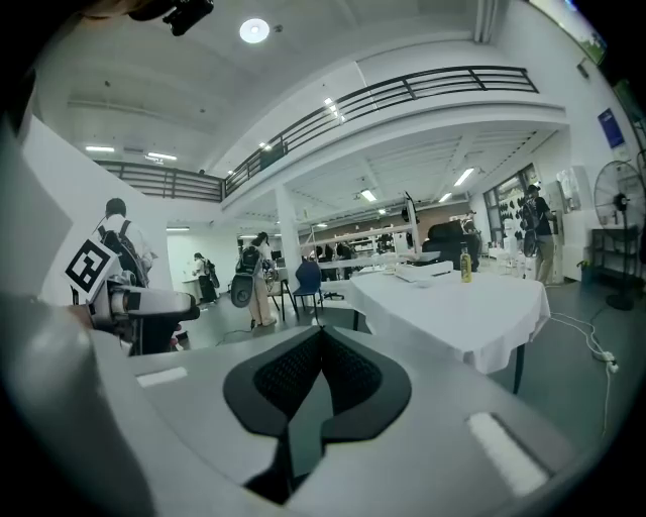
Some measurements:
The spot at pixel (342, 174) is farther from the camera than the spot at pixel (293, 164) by 63 cm.
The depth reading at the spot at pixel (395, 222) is 502 cm.
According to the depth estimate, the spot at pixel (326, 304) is 275 cm from the camera.
